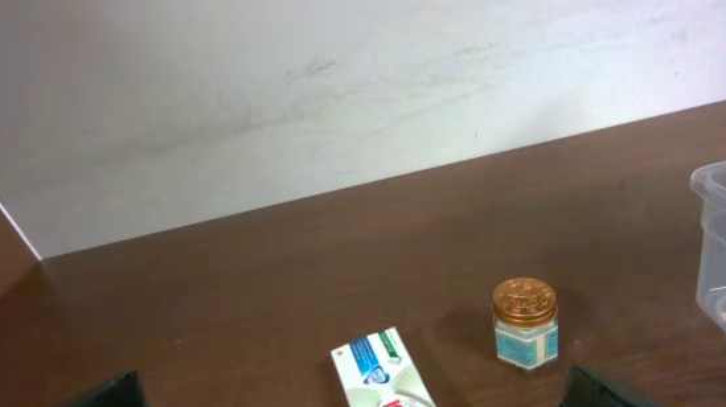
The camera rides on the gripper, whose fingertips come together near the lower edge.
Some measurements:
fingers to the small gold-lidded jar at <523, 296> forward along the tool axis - 16.3 cm
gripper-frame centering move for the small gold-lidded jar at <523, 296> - 10.7 cm to the right and 8.3 cm down
